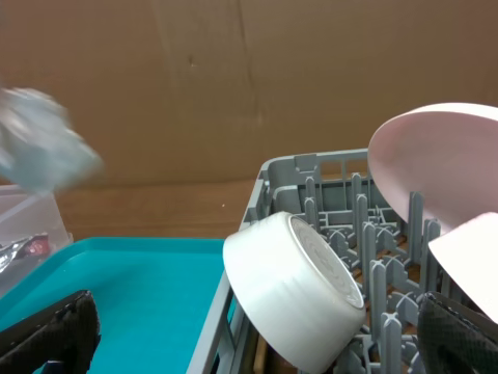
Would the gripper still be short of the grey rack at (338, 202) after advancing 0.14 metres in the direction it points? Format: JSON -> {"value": true}
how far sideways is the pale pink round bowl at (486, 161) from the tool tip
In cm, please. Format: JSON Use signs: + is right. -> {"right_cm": 16.3}
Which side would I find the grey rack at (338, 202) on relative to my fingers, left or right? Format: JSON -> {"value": "right"}
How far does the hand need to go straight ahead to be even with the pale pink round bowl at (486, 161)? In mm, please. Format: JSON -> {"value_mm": 153}
